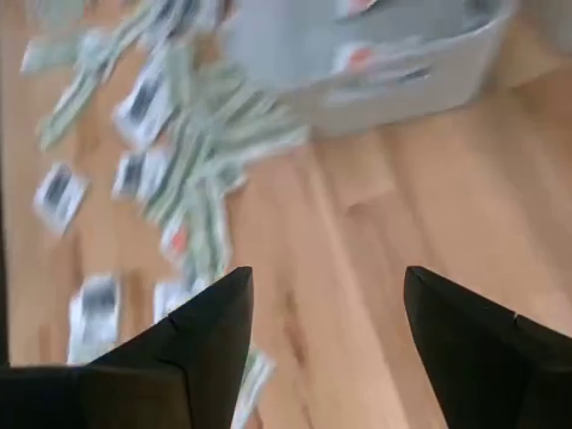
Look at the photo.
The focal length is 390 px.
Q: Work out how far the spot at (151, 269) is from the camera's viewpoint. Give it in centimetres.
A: Roughly 30.5 centimetres.
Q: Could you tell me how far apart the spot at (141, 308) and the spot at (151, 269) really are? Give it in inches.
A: Estimated: 1.2 inches.
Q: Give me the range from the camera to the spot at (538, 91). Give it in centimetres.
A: Estimated at 22.8 centimetres.
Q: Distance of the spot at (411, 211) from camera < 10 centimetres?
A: no
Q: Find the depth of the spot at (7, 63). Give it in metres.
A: About 0.446 metres.
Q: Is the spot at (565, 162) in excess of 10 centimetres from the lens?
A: yes
